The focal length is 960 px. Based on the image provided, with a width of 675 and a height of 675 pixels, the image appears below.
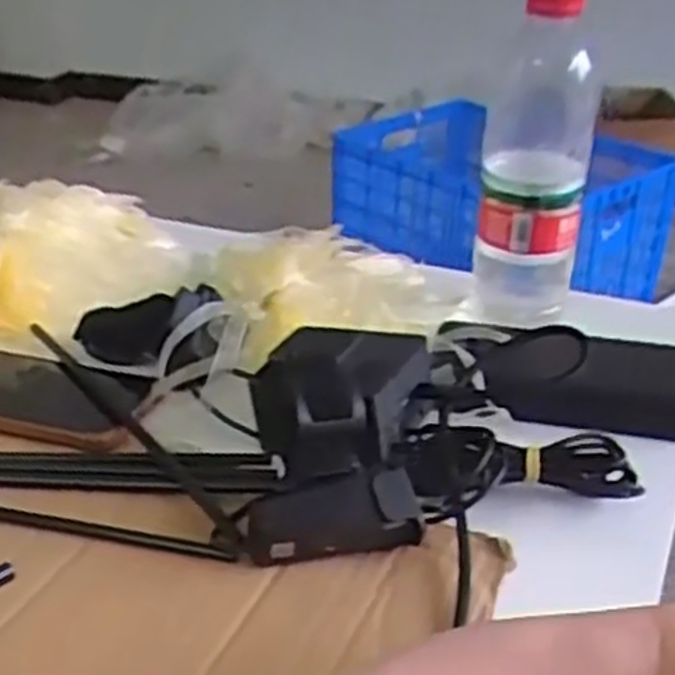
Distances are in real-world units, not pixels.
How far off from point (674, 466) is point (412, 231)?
1.908m

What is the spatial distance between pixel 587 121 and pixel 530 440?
0.202 m

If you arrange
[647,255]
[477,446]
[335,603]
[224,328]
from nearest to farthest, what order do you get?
[335,603]
[477,446]
[224,328]
[647,255]

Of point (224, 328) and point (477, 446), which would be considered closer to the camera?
point (477, 446)

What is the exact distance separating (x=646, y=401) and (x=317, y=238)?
286 millimetres

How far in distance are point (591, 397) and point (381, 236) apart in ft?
6.118

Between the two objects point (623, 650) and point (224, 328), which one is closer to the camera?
point (623, 650)

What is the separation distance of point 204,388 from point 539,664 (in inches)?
11.48

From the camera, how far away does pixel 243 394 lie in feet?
1.716

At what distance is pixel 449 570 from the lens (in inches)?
17.14

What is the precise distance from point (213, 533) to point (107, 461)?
0.090 meters

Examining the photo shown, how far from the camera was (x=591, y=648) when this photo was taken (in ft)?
1.001

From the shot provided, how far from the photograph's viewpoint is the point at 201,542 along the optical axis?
1.438ft

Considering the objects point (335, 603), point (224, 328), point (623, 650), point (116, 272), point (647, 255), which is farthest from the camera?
point (647, 255)

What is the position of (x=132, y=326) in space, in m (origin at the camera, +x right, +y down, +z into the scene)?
(-0.130, -0.007, 0.606)

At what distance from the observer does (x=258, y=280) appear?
2.049 feet

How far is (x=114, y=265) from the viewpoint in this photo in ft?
2.350

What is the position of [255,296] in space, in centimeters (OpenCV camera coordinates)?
(-5.3, -2.7, 62.0)

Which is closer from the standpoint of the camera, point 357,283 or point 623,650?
point 623,650

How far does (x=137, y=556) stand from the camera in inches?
17.36

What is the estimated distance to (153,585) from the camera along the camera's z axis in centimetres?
43.3

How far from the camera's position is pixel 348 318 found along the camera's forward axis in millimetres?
600

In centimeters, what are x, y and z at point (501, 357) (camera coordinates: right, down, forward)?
(9.2, 1.2, 54.0)
